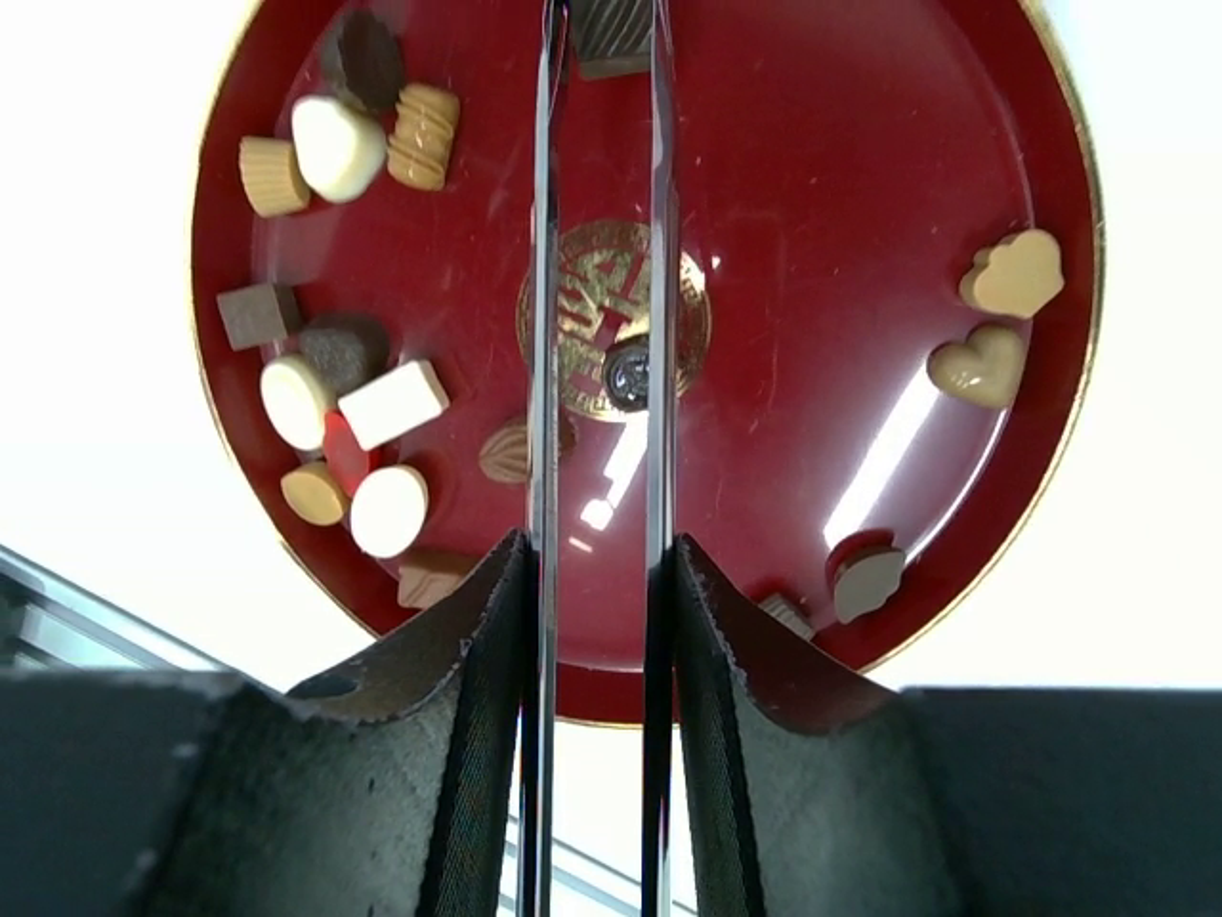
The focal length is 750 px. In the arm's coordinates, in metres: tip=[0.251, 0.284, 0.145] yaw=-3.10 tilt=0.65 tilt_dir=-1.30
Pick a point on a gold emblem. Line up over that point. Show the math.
Gold emblem: pixel (604, 256)
Going straight down, the gripper lands at: (666, 423)
Offset right in the image ≈ -0.023 m
Offset up in the image ≈ 0.058 m
Image right, in the arm's axes = (cos(yaw), sin(yaw)) = (cos(-3.10), sin(-3.10)) = (-0.999, -0.042)
Image up, in the arm's axes = (-sin(yaw), cos(yaw)) = (0.042, -0.999)
Move = offset right × image right + offset up × image up = -0.023 × (-0.999, -0.042) + 0.058 × (0.042, -0.999) = (0.025, -0.057) m
Goal = tip + move = (0.251, 0.284) + (0.025, -0.057) = (0.276, 0.227) m
Length of the move = √(0.025² + (-0.057)²) = 0.062 m
Lined up before moving (within 0.02 m)? 0.062 ≥ 0.02, so no
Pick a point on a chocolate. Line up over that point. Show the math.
Chocolate: pixel (260, 314)
Going straight down, the gripper lands at: (666, 423)
Offset right in the image ≈ -0.145 m
Offset up in the image ≈ 0.038 m
Image right, in the arm's axes = (cos(yaw), sin(yaw)) = (cos(-3.10), sin(-3.10)) = (-0.999, -0.042)
Image up, in the arm's axes = (-sin(yaw), cos(yaw)) = (0.042, -0.999)
Move = offset right × image right + offset up × image up = -0.145 × (-0.999, -0.042) + 0.038 × (0.042, -0.999) = (0.146, -0.032) m
Goal = tip + move = (0.251, 0.284) + (0.146, -0.032) = (0.397, 0.252) m
Length of the move = √(0.146² + (-0.032)²) = 0.149 m
Lined up before moving (within 0.02 m)? 0.149 ≥ 0.02, so no
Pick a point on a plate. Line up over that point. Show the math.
Plate: pixel (867, 144)
Going straight down, the gripper lands at: (666, 423)
Offset right in the image ≈ 0.063 m
Offset up in the image ≈ 0.093 m
Image right, in the arm's axes = (cos(yaw), sin(yaw)) = (cos(-3.10), sin(-3.10)) = (-0.999, -0.042)
Image up, in the arm's axes = (-sin(yaw), cos(yaw)) = (0.042, -0.999)
Move = offset right × image right + offset up × image up = 0.063 × (-0.999, -0.042) + 0.093 × (0.042, -0.999) = (-0.059, -0.096) m
Goal = tip + move = (0.251, 0.284) + (-0.059, -0.096) = (0.192, 0.188) m
Length of the move = √((-0.059)² + (-0.096)²) = 0.113 m
Lined up before moving (within 0.02 m)? 0.113 ≥ 0.02, so no
